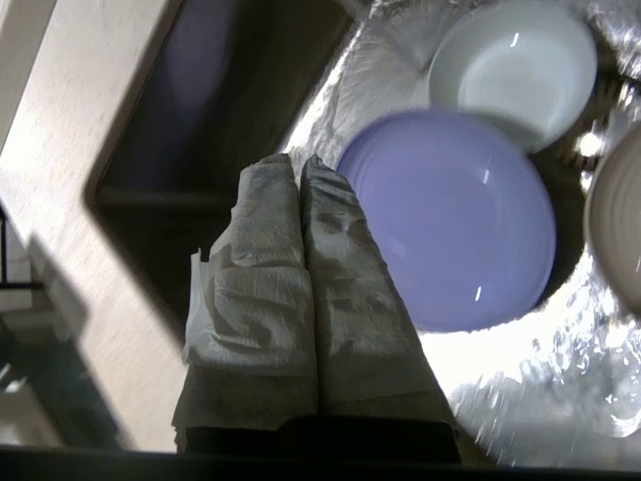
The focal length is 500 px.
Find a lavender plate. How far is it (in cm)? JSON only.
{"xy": [445, 181], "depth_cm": 40.3}
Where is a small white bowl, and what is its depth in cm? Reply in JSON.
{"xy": [513, 69], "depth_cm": 40.8}
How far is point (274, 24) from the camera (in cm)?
46.1
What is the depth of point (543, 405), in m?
0.397
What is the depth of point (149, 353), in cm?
38.3
